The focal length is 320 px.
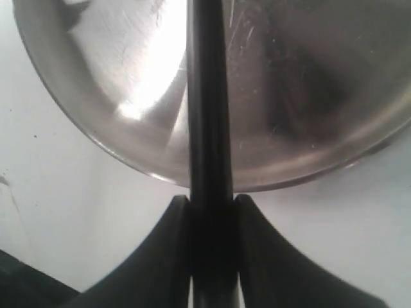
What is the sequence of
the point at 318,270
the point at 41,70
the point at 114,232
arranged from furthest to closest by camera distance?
the point at 114,232, the point at 41,70, the point at 318,270

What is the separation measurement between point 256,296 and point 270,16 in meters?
0.14

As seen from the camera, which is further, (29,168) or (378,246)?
(29,168)

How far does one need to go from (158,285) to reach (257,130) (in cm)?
11.9

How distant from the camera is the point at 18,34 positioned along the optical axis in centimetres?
23.0

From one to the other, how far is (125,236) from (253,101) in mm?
139

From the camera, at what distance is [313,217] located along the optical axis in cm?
18.4

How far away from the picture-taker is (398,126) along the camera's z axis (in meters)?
0.16

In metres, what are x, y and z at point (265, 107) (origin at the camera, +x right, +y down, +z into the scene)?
(0.024, -0.020, 0.173)

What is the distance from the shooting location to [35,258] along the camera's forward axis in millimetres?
275

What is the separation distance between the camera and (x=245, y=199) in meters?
0.11

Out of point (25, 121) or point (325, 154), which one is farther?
point (25, 121)

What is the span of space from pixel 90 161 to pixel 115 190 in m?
0.03

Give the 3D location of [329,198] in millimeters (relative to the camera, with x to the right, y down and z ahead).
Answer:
(59, 29, 179)

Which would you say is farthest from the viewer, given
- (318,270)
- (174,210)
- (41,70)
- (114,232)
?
(114,232)

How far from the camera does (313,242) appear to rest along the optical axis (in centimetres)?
18.7

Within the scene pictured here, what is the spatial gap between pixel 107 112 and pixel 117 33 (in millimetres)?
48

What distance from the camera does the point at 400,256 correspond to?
0.17 metres

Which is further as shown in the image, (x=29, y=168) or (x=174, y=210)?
(x=29, y=168)

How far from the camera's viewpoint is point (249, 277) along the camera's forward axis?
0.07 meters

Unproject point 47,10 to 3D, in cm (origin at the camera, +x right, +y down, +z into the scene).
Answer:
(-10.7, -8.2, 19.6)

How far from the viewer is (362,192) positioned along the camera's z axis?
17.2cm

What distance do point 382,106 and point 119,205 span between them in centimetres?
17.7
